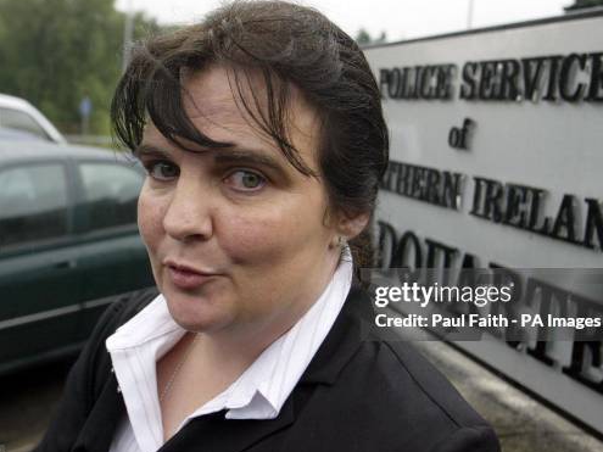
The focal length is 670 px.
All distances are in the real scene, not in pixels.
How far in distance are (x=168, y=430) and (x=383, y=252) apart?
6.99 feet

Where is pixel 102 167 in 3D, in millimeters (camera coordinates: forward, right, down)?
(4478, -1328, -391)

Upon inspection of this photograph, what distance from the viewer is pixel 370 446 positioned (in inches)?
45.0

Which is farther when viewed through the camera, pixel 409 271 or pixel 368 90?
pixel 409 271

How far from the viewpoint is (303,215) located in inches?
48.8

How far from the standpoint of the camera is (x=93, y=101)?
31.0 m

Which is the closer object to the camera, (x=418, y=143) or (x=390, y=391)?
(x=390, y=391)

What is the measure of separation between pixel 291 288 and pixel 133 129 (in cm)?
50

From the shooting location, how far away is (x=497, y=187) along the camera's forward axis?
2.64 metres

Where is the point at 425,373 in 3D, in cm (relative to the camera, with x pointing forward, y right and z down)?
(131, 24, 29)

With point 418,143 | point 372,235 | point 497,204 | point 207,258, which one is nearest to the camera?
point 207,258

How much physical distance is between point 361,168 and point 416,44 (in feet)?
6.98

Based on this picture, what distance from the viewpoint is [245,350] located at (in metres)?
1.36

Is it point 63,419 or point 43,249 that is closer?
point 63,419

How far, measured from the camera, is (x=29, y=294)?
376 centimetres

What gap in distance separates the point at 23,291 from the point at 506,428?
262 cm

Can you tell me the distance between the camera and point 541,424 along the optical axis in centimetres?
268

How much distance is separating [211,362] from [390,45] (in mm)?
2469

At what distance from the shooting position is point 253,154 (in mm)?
1181

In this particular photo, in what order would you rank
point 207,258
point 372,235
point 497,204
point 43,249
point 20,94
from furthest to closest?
point 20,94 > point 43,249 > point 497,204 > point 372,235 > point 207,258

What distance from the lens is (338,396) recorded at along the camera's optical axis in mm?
1209

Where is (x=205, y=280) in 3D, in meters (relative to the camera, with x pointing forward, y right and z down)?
(1.22, -0.17, 0.10)

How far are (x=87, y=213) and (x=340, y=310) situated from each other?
319cm
